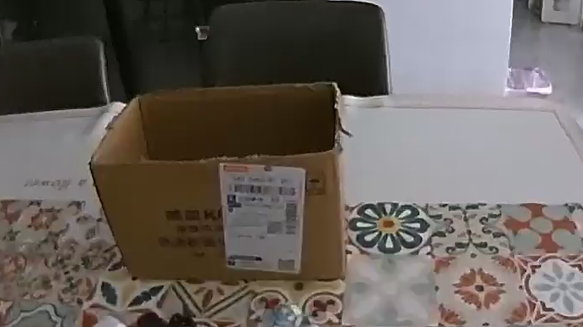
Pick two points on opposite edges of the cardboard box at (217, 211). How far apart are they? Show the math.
Real size ~ 21.0 cm
Edge pixels: (214, 88), (220, 279)
Apparent size = sqrt((220 - 214)**2 + (279 - 88)**2) = 191 px
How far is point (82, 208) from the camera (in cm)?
68.3
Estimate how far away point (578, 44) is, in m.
3.059
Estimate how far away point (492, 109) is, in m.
0.801
